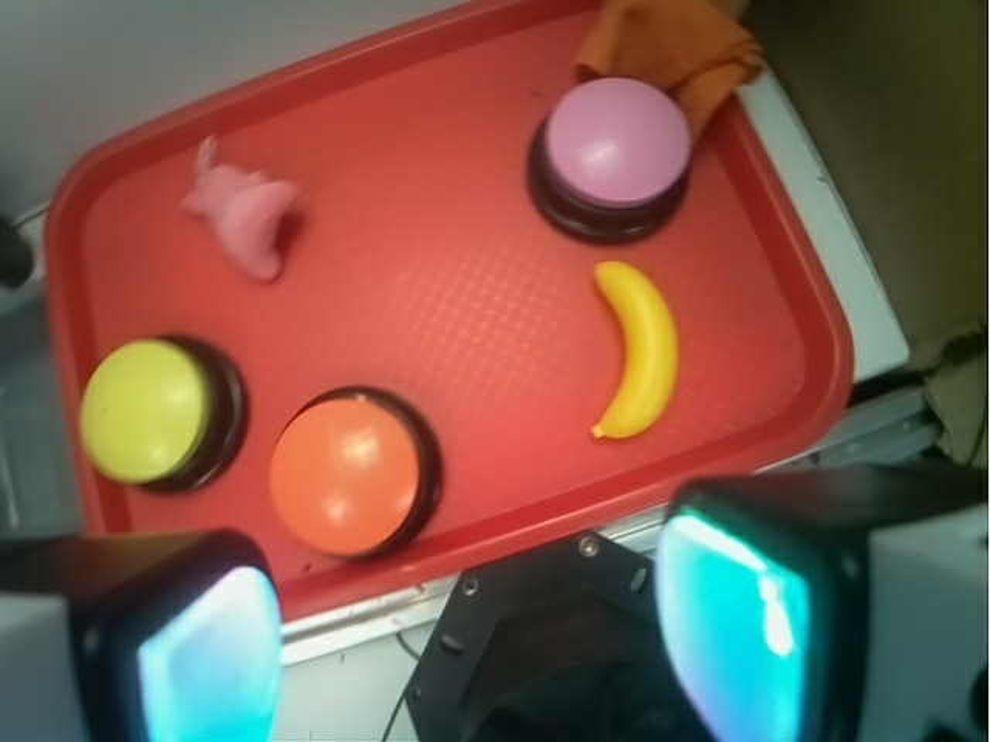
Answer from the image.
Prompt: Moving the banana horizontally to reach the orange button at column 345, row 462: right or left?
Response: Left.

Prompt: As seen in the frame, should the orange button at column 345, row 462 be carried up or down to reach the banana?
Response: Up.

Prompt: I need to know whether the orange button at column 345, row 462 is too wide for fingers that open to 31 millimeters. Is it?
Response: Yes.

